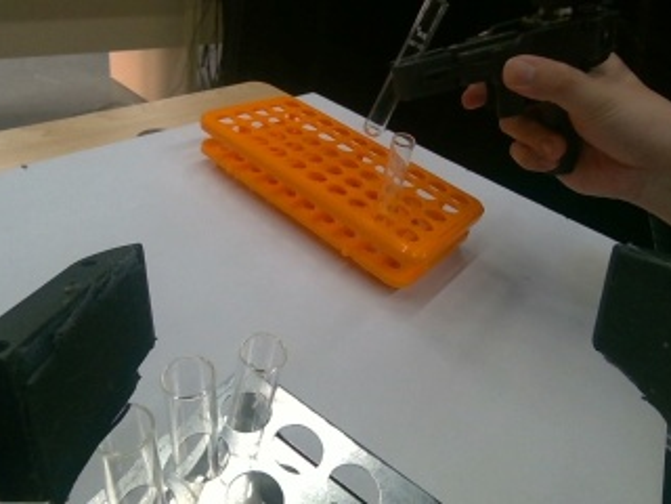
Euclidean distance the metal rack at pixel (342,463) to point (240,122):
33.1 cm
3D dist point (225,433) to point (36,204):
27.7 cm
farther from viewpoint the metal rack at pixel (342,463) vs point (489,55):
point (489,55)
sensor-to-point (36,204) distance:
33.6 cm
point (495,87) distance from lens:
30.1 cm
measured depth of point (162,309):
28.8 cm
point (240,122) vs point (225,433) depth delta:
25.7 cm
line length point (489,55) to point (162,309):
26.2 cm
